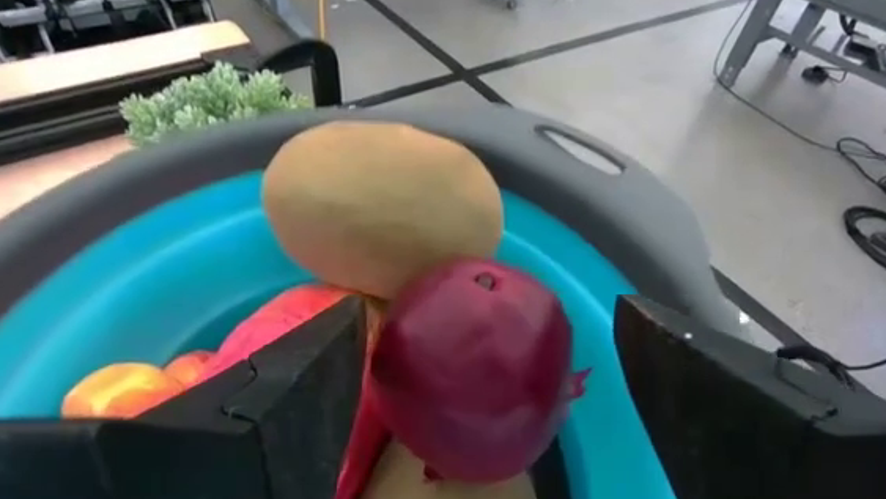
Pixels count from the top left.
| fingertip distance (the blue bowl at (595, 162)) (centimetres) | 8 |
